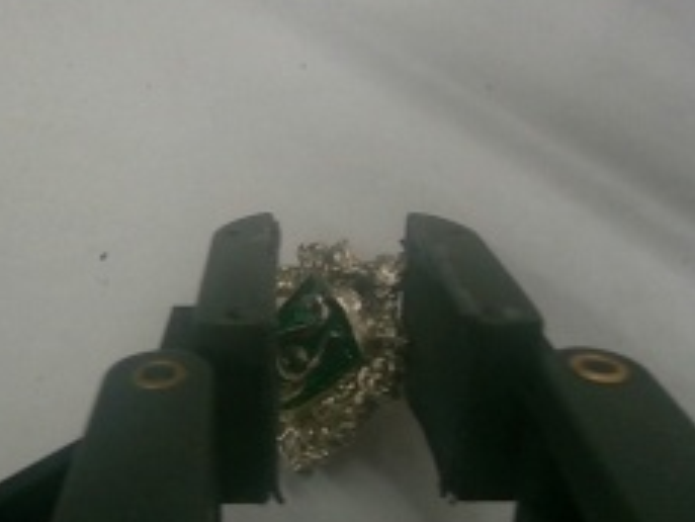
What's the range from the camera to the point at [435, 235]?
Approx. 9.7 cm.
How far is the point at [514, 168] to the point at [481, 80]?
Approx. 2.5 cm.
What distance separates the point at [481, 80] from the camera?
Approx. 14.9 cm.
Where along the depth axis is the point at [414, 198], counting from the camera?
Approx. 13.5 cm.
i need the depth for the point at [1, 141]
Approx. 14.7 cm.
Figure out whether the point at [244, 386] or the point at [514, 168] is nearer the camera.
The point at [244, 386].
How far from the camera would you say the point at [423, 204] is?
Approx. 13.4 cm.
